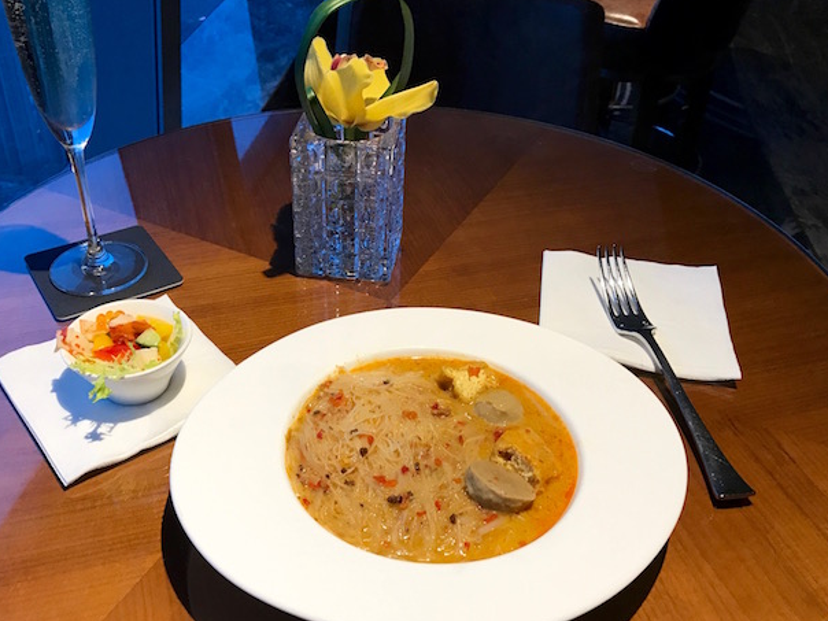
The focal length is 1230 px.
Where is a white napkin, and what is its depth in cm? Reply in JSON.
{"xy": [102, 420], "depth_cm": 66.3}
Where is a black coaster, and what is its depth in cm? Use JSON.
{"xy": [84, 303], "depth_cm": 76.0}
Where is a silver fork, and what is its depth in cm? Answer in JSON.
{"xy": [644, 328], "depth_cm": 72.2}
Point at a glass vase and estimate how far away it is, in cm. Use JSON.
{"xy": [347, 203], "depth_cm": 75.6}
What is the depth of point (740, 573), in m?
0.593
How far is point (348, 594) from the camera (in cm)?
55.7
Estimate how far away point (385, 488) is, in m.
0.609
